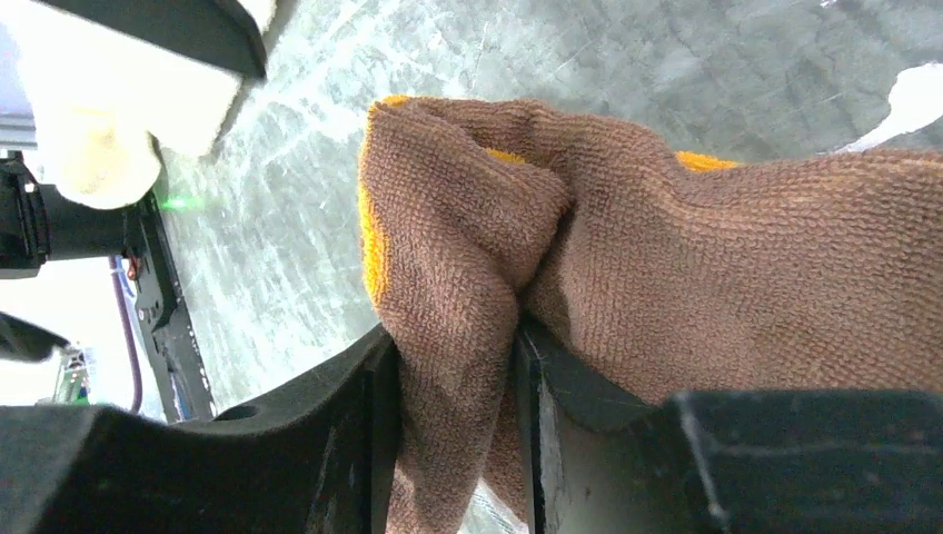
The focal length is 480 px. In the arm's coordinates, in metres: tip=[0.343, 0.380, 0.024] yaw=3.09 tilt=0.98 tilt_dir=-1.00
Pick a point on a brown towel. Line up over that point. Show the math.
Brown towel: pixel (741, 277)
Where the gripper would land: (499, 314)
Error right in the picture ≈ 0.079 m
Error up in the picture ≈ 0.024 m
Picture right, in the arm's axes = (cos(yaw), sin(yaw)) = (cos(3.09), sin(3.09)) = (-0.999, 0.052)
Picture up, in the arm's axes = (-sin(yaw), cos(yaw)) = (-0.052, -0.999)
Move = error right × picture right + error up × picture up = 0.079 × (-0.999, 0.052) + 0.024 × (-0.052, -0.999) = (-0.080, -0.020) m
New position = tip + move = (0.343, 0.380) + (-0.080, -0.020) = (0.263, 0.360) m
Distance to move = √((-0.080)² + (-0.020)²) = 0.082 m
Lined up already (within 0.02 m)? 0.082 ≥ 0.02, so no
